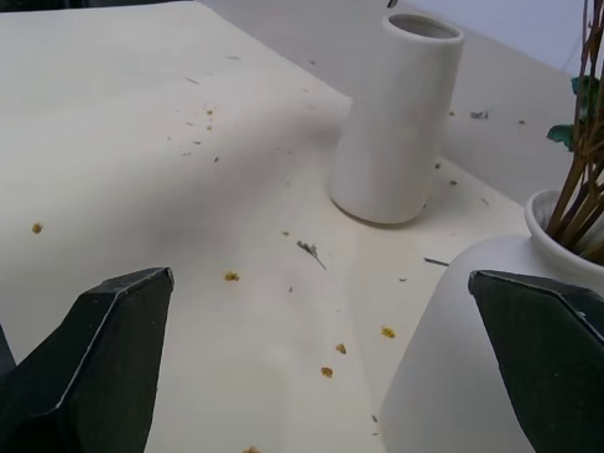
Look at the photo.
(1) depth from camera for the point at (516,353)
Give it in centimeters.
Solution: roughly 8.9cm
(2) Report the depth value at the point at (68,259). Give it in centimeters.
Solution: roughly 29.9cm
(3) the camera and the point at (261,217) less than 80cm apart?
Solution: yep
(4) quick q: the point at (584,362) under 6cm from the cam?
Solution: nope
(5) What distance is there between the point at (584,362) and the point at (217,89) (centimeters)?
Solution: roughly 49.2cm
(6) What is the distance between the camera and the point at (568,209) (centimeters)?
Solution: roughly 17.3cm
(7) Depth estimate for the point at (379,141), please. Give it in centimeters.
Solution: roughly 33.4cm
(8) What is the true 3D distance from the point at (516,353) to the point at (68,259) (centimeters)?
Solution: roughly 27.9cm
